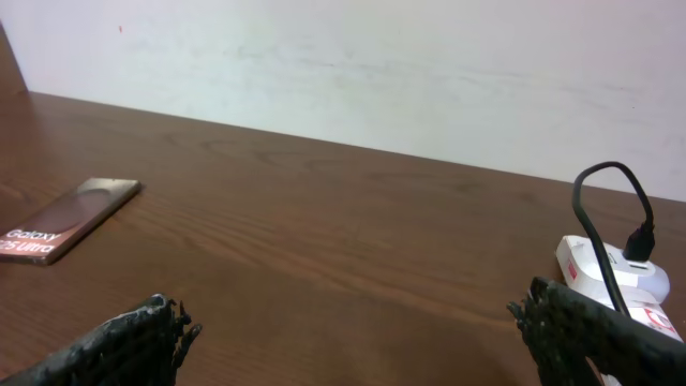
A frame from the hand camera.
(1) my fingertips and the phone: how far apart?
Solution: 401 mm
